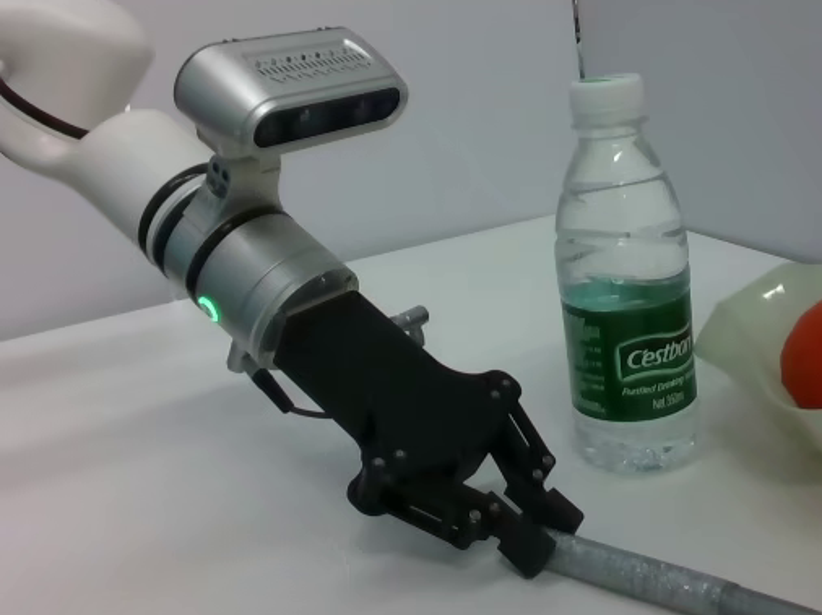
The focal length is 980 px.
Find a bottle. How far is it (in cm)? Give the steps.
Position in the image: (622, 257)
Opposite edges: (604, 78), (643, 470)
Apparent span = √((643 - 604)² + (470 - 78)²) = 394 px
True span ≈ 17.5 cm
Depth = focal length × true span / apparent span = 980 × 17.5 / 394 = 43.5 cm
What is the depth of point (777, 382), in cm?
46.5
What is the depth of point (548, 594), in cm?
37.3
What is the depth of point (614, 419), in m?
0.439
